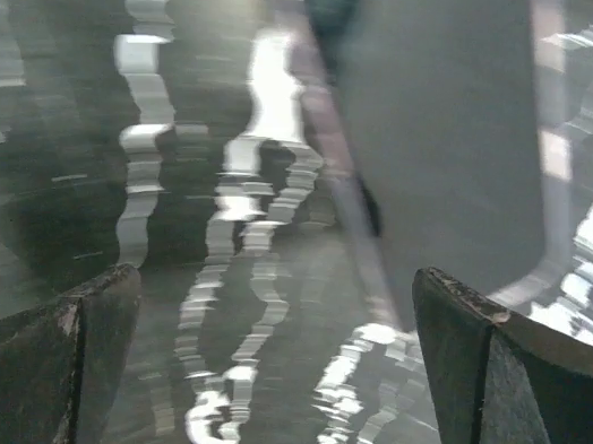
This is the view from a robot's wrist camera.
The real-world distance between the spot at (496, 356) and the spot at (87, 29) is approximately 12.2 cm.
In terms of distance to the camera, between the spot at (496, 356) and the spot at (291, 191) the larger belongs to the spot at (291, 191).
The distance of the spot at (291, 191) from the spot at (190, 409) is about 9.7 cm.
